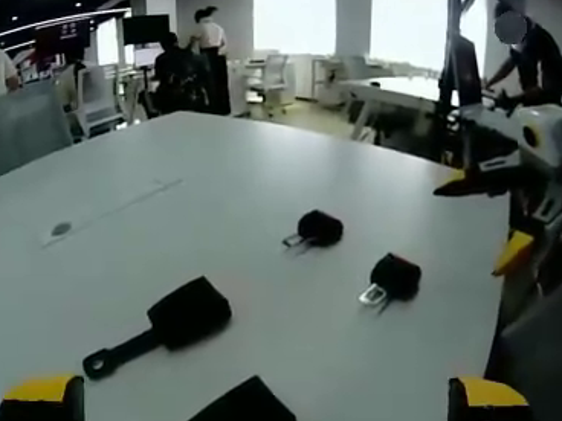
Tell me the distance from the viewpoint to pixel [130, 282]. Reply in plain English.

Roughly 338 mm from the viewpoint.

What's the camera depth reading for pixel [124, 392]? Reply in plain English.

Depth: 219 mm.

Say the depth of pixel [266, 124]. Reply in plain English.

Roughly 911 mm.

